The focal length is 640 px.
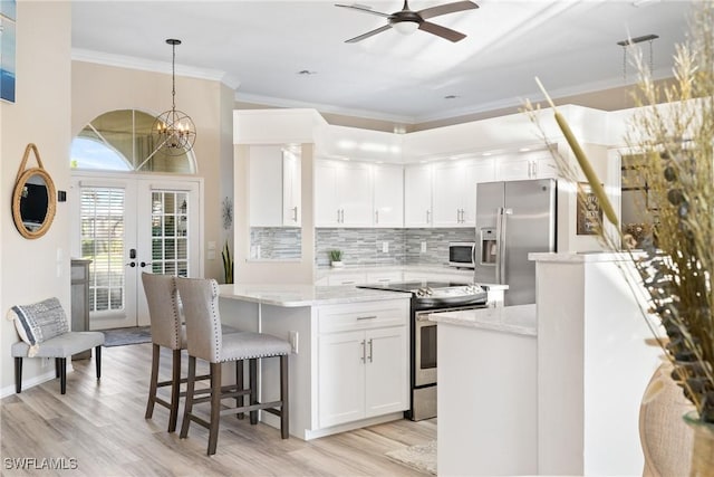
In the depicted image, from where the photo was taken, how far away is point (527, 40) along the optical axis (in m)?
6.34

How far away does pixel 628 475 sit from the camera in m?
2.33

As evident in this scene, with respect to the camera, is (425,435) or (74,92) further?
(74,92)

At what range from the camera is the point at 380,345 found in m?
4.17

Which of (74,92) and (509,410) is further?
(74,92)

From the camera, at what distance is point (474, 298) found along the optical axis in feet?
15.1

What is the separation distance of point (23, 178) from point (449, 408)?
4.00 meters

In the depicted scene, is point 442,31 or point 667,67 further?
point 667,67

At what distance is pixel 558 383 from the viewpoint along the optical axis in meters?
2.31

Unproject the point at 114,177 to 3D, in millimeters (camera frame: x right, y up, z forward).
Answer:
(-3029, 766, 7996)

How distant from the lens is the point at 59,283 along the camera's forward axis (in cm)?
576

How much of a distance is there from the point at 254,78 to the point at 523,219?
3.82m

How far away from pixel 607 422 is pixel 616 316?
0.38 metres

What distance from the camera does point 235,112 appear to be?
247 inches

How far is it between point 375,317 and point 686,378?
130 inches

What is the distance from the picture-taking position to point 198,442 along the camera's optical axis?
3854mm

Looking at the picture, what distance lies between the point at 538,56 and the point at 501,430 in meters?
5.24

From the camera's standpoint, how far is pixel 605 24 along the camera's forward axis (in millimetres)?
5852

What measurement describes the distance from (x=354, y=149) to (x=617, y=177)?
2.92m

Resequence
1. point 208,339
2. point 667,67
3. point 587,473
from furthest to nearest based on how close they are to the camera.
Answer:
point 667,67
point 208,339
point 587,473

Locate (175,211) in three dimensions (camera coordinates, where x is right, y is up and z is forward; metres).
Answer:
(-2.37, 0.35, 8.38)

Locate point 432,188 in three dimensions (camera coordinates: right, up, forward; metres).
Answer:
(0.95, 0.64, 8.12)

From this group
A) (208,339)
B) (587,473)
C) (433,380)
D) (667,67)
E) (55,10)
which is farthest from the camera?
(667,67)
